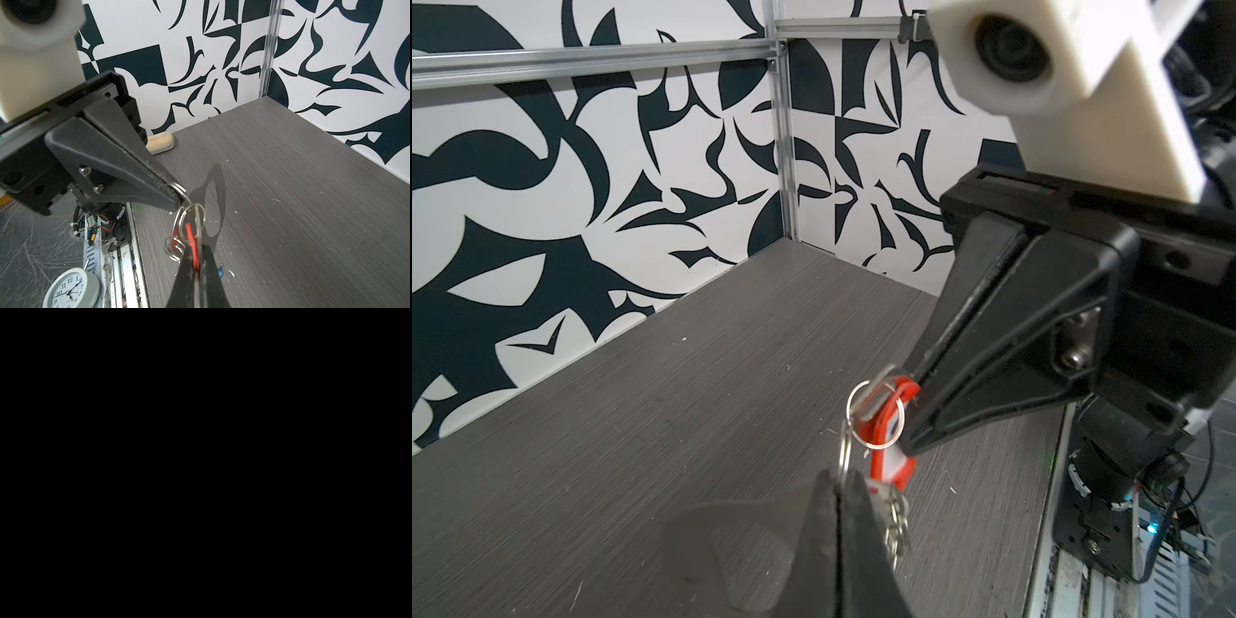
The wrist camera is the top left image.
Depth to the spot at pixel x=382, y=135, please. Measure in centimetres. The depth is 53.7cm.
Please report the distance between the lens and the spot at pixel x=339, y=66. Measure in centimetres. Depth: 57.8cm.
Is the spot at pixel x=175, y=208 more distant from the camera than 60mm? Yes
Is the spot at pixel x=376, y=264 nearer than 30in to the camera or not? Yes
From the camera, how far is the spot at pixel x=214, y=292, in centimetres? 6.2cm, roughly.
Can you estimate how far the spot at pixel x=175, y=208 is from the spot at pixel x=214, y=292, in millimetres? Around 49mm, point to point.
